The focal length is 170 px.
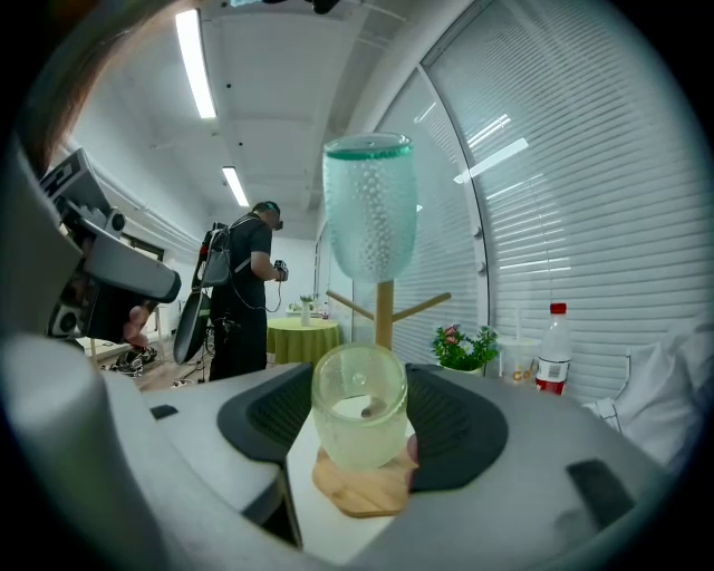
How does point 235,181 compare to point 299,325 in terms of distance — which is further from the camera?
point 235,181

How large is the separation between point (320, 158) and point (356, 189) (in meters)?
3.320

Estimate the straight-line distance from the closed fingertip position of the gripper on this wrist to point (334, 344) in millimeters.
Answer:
1567

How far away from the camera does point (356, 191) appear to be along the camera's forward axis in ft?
0.287

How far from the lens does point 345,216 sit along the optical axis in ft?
0.338

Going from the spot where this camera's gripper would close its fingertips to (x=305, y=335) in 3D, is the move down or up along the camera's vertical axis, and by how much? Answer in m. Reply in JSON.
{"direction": "down", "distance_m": 0.409}

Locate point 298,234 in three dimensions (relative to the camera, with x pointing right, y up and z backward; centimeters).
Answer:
(-150.4, 116.3, -405.6)

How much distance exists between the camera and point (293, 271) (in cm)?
393.9

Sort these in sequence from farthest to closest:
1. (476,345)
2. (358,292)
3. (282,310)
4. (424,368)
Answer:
1. (282,310)
2. (358,292)
3. (476,345)
4. (424,368)

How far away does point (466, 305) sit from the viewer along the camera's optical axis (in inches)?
18.35

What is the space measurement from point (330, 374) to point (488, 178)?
0.628 metres

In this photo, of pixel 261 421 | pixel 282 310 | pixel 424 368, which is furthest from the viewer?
pixel 282 310

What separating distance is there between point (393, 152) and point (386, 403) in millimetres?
130

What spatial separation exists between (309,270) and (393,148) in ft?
13.647

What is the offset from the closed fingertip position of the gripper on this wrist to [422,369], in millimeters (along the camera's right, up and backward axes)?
(41, 5, 25)

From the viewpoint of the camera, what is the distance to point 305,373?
0.083 metres

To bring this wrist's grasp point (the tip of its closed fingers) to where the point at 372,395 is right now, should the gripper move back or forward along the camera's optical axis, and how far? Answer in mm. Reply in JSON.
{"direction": "back", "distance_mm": 25}

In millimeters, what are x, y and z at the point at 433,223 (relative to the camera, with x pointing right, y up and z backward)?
(295, 225, -613)

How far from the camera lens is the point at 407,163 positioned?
0.081m

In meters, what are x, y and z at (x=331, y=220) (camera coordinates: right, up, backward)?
(-0.018, 0.042, -0.113)

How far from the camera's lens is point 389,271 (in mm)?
133

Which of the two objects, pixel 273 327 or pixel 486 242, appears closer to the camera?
pixel 486 242

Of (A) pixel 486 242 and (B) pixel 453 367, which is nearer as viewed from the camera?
(B) pixel 453 367

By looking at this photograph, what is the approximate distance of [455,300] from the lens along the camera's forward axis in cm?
50.7

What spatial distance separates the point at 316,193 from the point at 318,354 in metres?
3.469

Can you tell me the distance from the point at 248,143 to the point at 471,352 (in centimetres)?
363.4

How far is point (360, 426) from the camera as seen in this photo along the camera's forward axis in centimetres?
6.9
